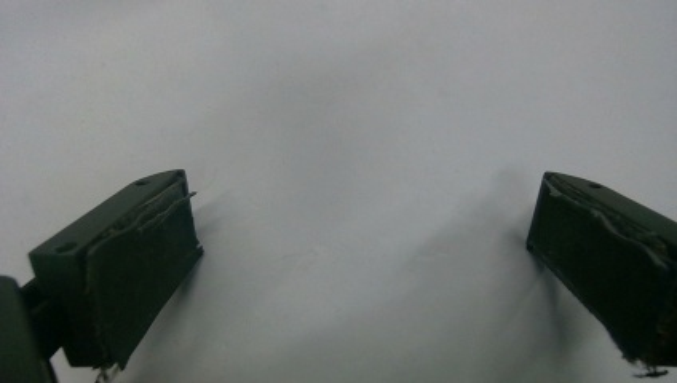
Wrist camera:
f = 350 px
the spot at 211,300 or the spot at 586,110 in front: spot at 211,300
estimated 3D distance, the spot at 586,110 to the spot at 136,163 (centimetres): 14.9
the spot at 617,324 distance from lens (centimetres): 6.3
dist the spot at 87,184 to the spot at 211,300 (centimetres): 5.4
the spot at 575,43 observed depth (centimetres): 13.0
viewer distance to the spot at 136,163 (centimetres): 10.6
